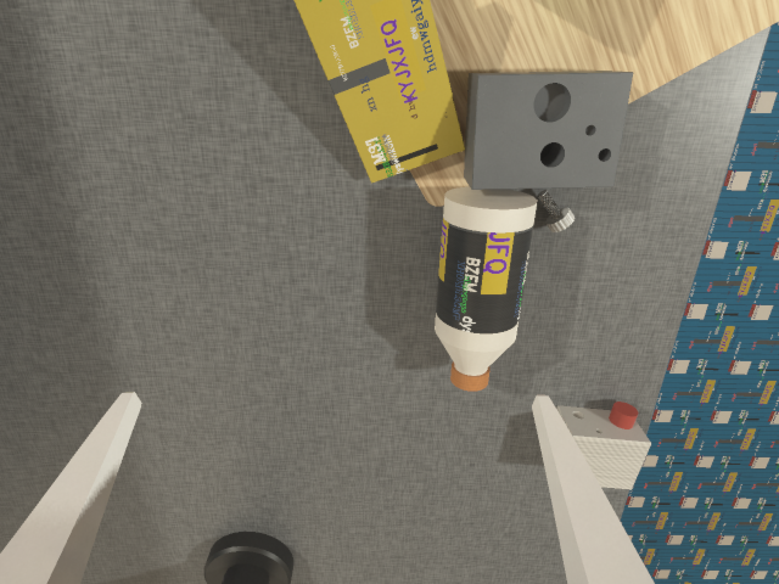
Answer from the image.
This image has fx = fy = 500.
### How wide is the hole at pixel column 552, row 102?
0.023 meters

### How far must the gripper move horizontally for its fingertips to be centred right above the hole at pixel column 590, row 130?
0.144 meters

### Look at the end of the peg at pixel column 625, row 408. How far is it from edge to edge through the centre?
0.020 meters

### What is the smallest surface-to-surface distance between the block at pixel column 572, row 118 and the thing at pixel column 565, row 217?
0.008 meters

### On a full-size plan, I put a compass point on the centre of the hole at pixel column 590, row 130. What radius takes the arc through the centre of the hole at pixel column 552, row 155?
0.026 meters

